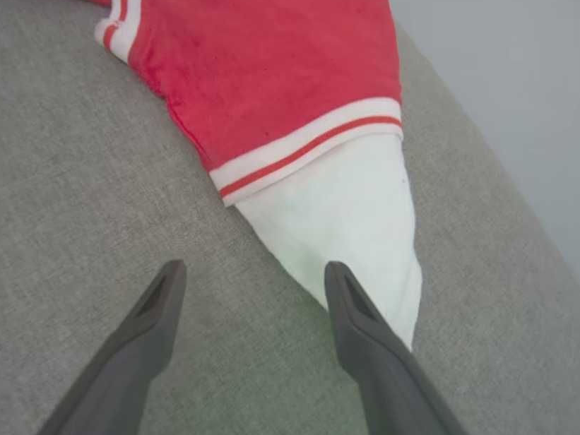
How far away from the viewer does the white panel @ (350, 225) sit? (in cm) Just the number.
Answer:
14.6
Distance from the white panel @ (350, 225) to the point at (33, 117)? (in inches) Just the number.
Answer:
5.3
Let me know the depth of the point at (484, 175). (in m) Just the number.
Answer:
0.248
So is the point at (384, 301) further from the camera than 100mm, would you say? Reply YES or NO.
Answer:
YES
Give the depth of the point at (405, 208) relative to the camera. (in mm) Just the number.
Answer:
154
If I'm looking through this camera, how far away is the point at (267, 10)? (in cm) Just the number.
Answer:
15.8
